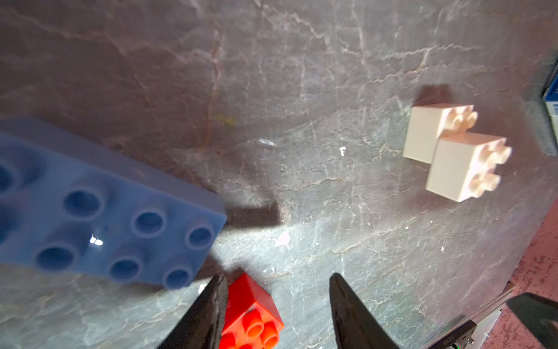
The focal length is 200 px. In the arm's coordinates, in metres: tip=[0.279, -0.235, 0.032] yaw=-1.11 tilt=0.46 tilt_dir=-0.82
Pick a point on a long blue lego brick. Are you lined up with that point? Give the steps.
Long blue lego brick: at (97, 215)
Where the gripper would land: (262, 256)
Error right in the image ≈ -0.056 m
Error up in the image ≈ 0.051 m
Image right, in the arm's axes = (cos(yaw), sin(yaw)) = (cos(-1.11), sin(-1.11)) = (0.445, -0.896)
Image up, in the arm's axes = (-sin(yaw), cos(yaw)) = (0.896, 0.445)
Move = error right × image right + error up × image up = -0.056 × (0.445, -0.896) + 0.051 × (0.896, 0.445) = (0.021, 0.073) m
Goal = tip + move = (0.279, -0.235) + (0.021, 0.073) = (0.300, -0.162) m
Distance to move = √(0.021² + 0.073²) = 0.076 m
Lined up (within 0.02 m)? 0.076 ≥ 0.02, so no
